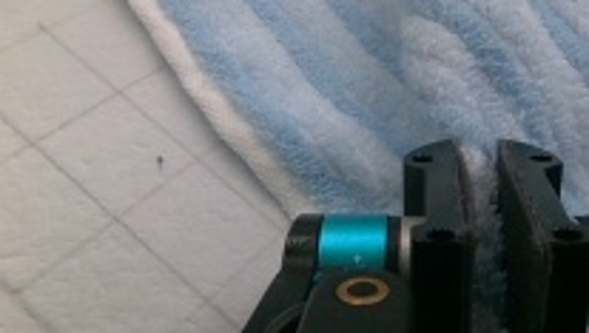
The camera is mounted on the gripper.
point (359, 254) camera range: 8 cm.
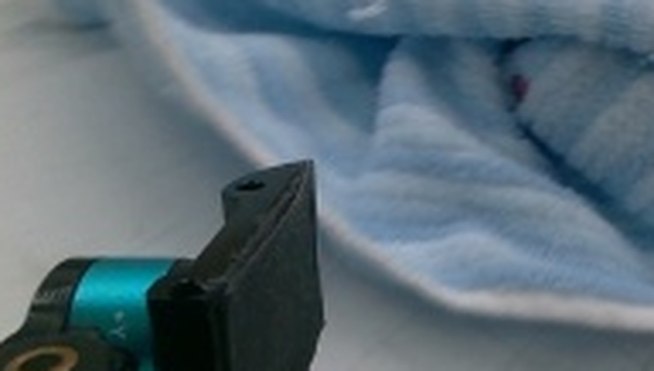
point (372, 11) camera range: 20 cm.
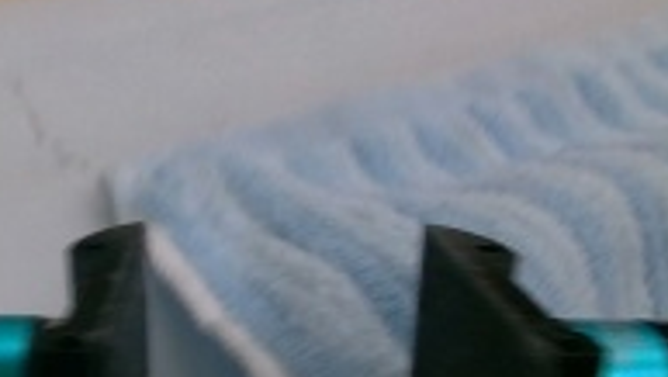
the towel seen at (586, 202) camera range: 16 cm.
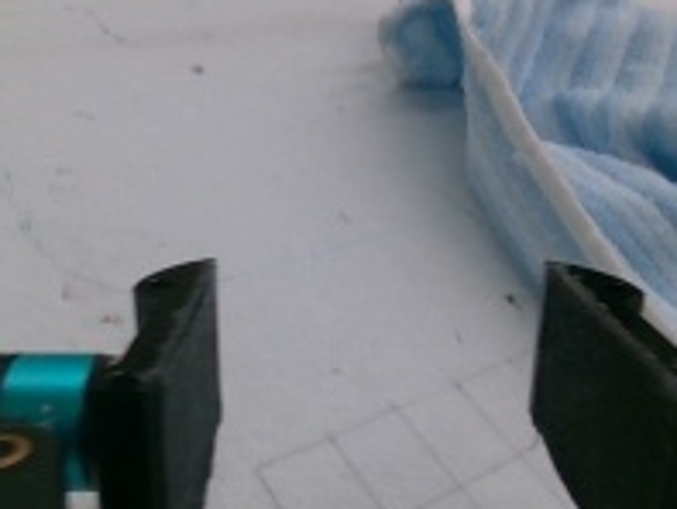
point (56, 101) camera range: 26 cm.
